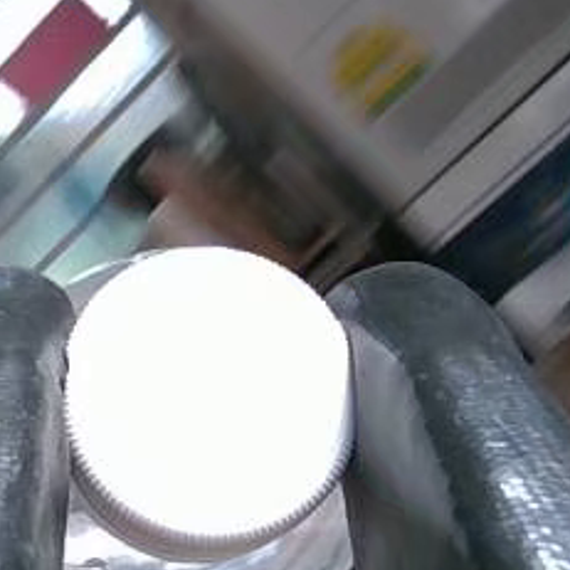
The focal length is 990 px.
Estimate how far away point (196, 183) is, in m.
1.17
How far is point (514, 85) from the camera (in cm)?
95.6
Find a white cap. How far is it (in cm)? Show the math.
Pixel: (208, 361)
Edge pixels: (209, 250), (209, 558)
Span in pixels = 558 - 250 = 308 px
Physical span: about 2.9 cm
Depth = focal length * physical span / span in pixels = 990 * 2.9 / 308 = 9.3 cm
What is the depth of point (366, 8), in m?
0.97
